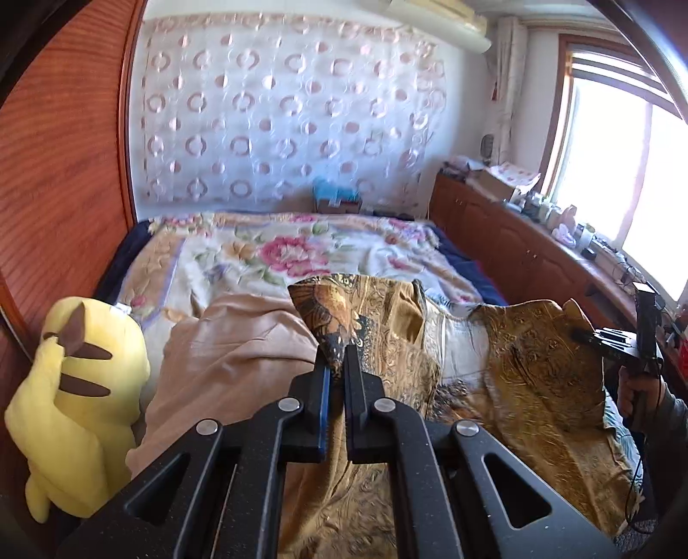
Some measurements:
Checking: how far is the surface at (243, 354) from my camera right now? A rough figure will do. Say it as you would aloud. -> twenty-one centimetres
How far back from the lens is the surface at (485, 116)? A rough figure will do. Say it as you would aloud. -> one hundred sixty centimetres
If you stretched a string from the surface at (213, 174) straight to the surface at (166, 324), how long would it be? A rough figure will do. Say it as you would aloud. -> one hundred thirty-six centimetres
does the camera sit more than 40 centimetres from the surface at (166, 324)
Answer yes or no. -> yes
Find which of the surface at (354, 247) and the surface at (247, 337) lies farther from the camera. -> the surface at (354, 247)
